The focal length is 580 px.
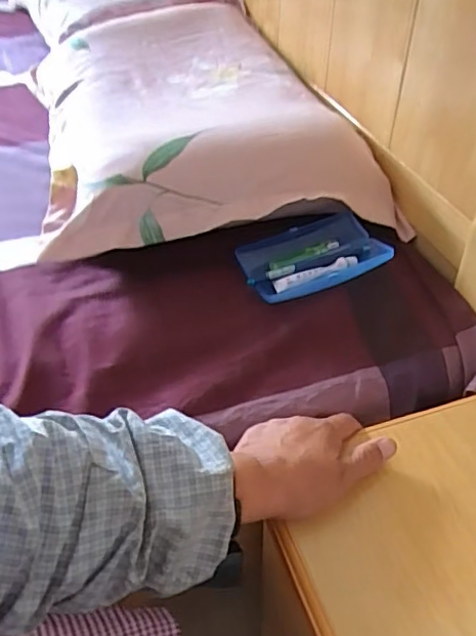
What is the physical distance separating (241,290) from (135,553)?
0.343 meters

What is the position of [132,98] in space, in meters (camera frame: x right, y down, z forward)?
(-0.151, -0.315, 0.846)

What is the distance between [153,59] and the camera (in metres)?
0.967

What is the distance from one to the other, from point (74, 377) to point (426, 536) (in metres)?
0.333

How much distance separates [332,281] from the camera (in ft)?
2.024

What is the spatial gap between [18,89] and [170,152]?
56.0 cm

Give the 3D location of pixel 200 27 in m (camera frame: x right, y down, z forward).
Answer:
(-0.065, -0.504, 1.015)

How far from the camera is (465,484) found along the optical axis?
45.9 centimetres

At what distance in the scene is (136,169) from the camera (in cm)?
66.8

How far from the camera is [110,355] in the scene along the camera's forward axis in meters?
0.567

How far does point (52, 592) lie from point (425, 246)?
0.575 metres

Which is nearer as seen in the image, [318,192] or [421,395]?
[421,395]

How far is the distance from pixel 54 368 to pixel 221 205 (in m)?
0.260

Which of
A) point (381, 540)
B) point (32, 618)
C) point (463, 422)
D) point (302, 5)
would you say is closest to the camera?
point (32, 618)

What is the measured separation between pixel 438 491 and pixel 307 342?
188 mm

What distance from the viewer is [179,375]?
21.51 inches

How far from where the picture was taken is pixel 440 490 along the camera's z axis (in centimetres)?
45.5

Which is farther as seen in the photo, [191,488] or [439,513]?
[439,513]

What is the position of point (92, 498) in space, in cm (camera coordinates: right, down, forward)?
(-8.1, 10.1, 33.0)

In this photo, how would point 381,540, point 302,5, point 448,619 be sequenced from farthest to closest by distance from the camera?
point 302,5 → point 381,540 → point 448,619

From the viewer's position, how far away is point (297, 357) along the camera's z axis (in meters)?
0.567

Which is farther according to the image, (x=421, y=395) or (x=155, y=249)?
(x=155, y=249)

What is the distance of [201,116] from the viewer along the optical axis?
2.677 ft
